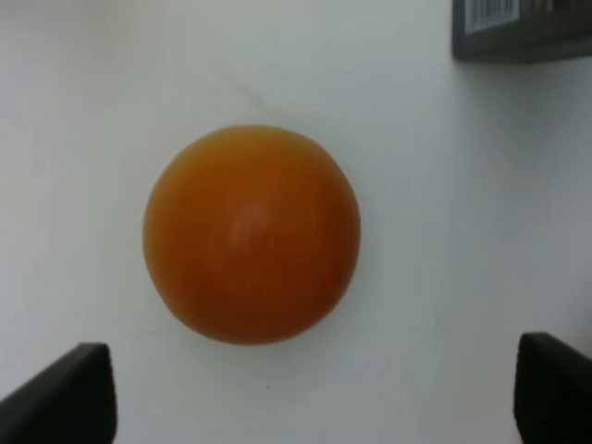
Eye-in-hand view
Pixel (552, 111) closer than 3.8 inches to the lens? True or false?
False.
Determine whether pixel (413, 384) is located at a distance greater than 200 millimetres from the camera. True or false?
True.
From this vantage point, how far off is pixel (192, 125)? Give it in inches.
Approx. 8 inches.
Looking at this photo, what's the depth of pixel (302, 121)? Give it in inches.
Approx. 8 inches.
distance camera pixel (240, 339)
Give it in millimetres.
Approx. 146 millimetres.
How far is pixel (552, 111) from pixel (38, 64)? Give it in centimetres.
Approx. 18 centimetres.
